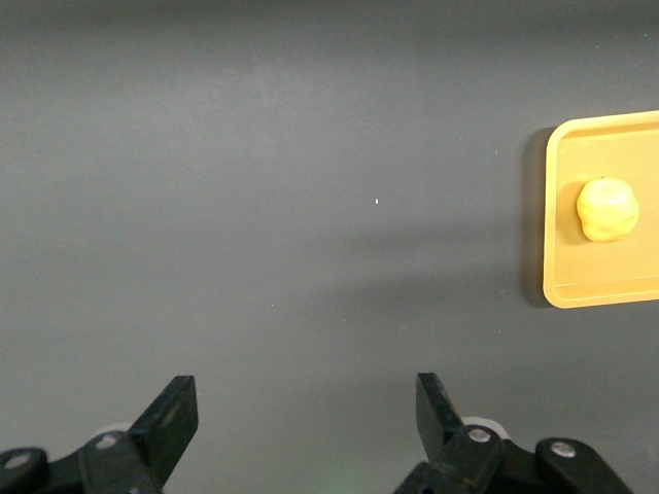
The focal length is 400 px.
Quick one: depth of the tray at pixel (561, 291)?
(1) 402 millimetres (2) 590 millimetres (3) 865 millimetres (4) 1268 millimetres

2

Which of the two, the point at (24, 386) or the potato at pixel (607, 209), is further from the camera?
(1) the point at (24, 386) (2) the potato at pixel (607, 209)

1

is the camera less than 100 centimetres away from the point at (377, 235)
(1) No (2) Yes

2

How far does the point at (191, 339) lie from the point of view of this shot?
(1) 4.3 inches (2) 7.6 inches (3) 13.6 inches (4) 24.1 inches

4

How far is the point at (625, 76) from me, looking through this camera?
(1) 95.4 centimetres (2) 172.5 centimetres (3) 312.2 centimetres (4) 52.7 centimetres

4

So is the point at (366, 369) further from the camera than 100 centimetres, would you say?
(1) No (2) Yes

1

